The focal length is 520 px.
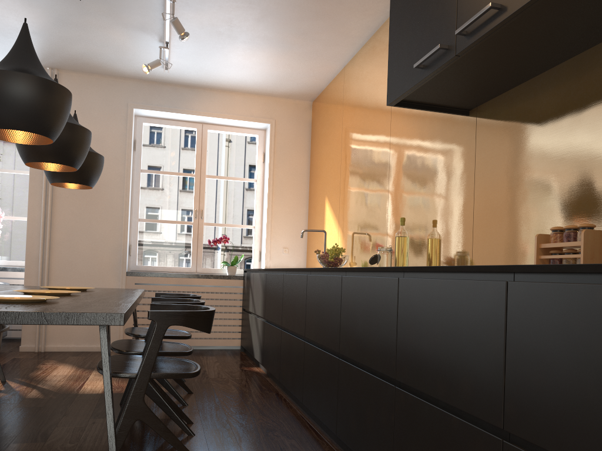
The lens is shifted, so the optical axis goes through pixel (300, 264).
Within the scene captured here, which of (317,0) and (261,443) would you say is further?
(317,0)

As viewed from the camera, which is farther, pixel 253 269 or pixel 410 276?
pixel 253 269

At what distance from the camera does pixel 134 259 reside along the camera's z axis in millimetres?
5548

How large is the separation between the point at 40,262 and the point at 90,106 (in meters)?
1.64

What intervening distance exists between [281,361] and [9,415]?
169cm

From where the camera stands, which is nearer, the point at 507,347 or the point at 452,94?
the point at 507,347

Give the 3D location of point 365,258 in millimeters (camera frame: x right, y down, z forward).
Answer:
(510, -51, 4120)

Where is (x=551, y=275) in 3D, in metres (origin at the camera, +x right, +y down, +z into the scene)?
(0.58, 0.03, 1.21)

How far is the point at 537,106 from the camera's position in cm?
227

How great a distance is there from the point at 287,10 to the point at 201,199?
2.44 m

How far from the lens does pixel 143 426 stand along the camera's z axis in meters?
2.78

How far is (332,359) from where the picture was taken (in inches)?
103

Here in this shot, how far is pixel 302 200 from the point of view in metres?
5.79

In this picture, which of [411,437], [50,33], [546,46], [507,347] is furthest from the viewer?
[50,33]

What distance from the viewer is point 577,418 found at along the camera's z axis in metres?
1.09

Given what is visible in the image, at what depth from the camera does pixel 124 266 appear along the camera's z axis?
5.29 m

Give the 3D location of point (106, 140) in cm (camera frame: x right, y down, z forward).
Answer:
(-197, -126, 527)

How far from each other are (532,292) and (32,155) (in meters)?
2.67

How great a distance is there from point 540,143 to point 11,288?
134 inches

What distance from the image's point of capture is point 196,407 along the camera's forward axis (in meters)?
3.22

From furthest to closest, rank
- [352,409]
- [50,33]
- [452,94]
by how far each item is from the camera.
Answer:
[50,33]
[452,94]
[352,409]

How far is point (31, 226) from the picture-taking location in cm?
508

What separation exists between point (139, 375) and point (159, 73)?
387cm
